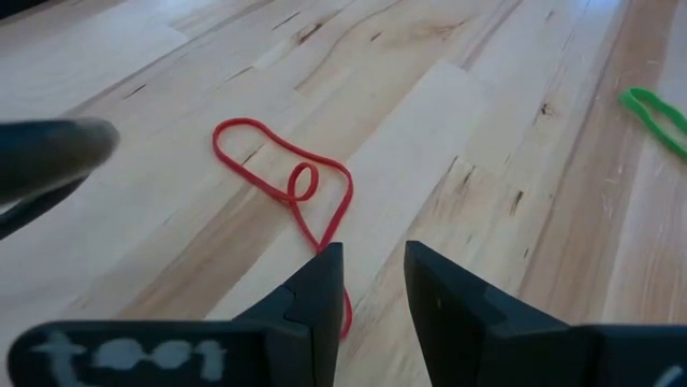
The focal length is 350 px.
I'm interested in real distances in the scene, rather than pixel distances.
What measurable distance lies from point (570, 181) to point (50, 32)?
310 millimetres

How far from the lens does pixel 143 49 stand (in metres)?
0.206

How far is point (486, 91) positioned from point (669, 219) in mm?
116

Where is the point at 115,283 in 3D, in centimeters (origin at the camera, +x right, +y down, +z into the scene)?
(-8.9, 3.3, 13.3)

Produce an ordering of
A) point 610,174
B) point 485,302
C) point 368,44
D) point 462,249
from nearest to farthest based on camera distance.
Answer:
point 485,302 < point 462,249 < point 610,174 < point 368,44

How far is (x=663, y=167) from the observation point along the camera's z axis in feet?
0.638

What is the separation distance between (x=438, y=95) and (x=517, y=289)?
11.9 cm

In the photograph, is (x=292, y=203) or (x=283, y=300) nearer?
(x=283, y=300)

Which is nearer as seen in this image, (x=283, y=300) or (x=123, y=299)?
(x=283, y=300)

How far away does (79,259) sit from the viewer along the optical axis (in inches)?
5.37

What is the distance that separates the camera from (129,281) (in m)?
0.134

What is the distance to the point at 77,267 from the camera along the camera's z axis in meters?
0.135

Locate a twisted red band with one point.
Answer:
(292,184)

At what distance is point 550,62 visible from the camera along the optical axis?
0.781 feet

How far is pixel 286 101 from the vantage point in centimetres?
19.4

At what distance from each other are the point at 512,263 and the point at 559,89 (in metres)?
0.137

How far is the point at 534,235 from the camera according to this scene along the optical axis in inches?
6.39

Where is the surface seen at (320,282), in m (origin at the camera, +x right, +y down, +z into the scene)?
(-0.006, 0.019, 0.077)
